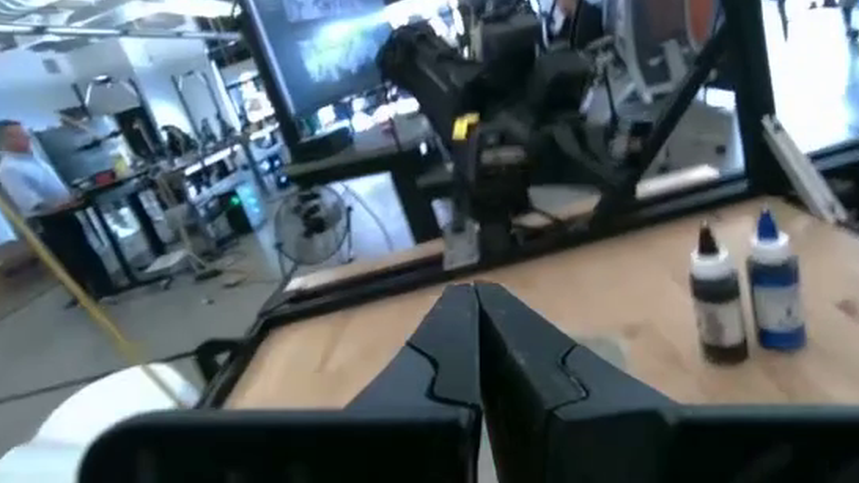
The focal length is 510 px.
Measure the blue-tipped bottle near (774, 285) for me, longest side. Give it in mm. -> ~118mm
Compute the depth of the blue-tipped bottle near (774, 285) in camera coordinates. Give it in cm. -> ~39.1cm
